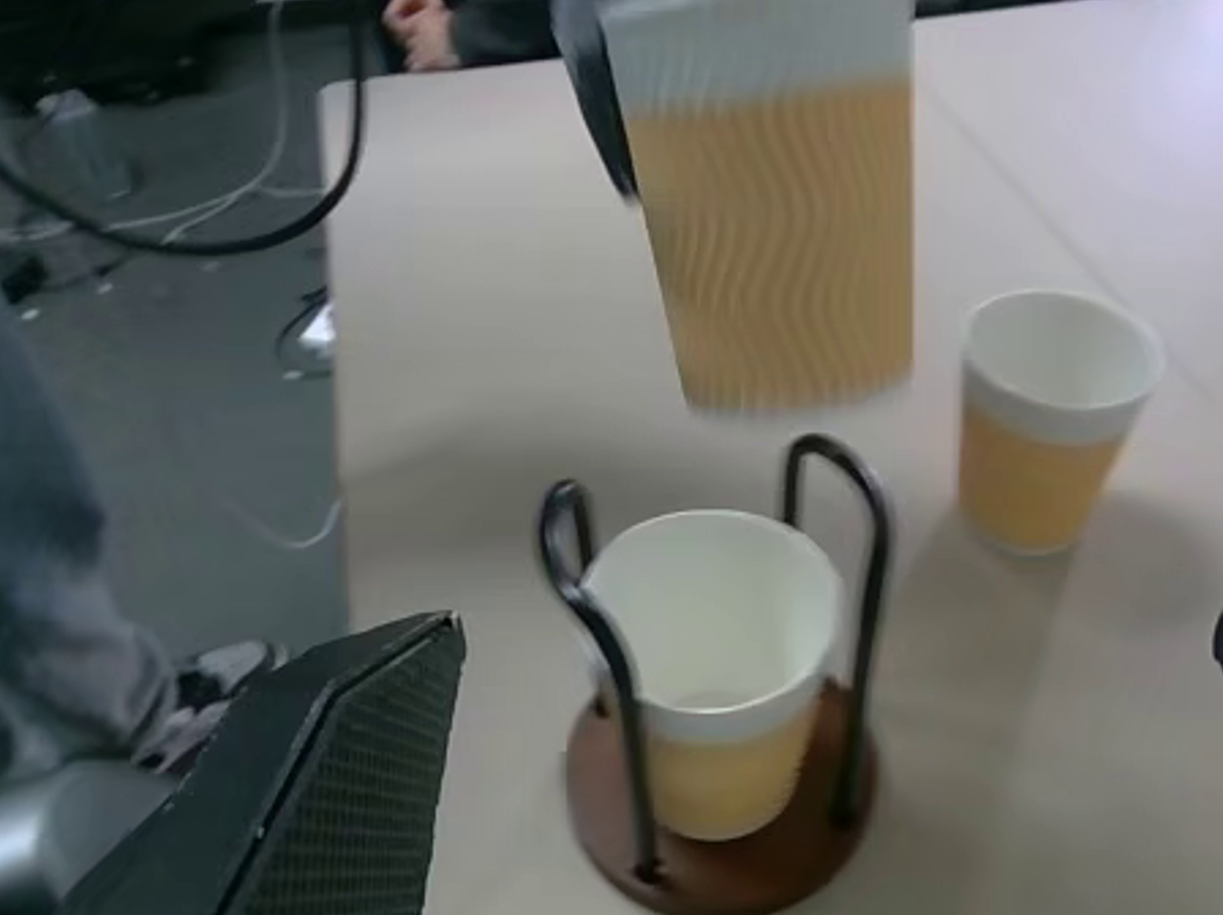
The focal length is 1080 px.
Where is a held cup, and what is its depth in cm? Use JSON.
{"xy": [772, 183], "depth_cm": 21.2}
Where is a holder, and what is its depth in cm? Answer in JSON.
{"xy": [720, 880], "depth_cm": 33.2}
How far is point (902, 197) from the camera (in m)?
0.225
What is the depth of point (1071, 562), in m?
0.430
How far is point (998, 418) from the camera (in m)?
0.391
